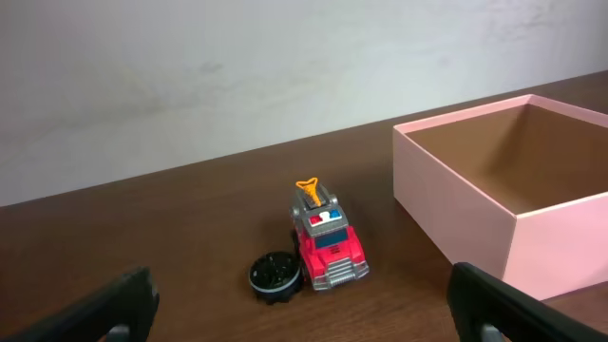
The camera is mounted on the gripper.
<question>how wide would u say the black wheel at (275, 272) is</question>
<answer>5.2 cm wide.</answer>
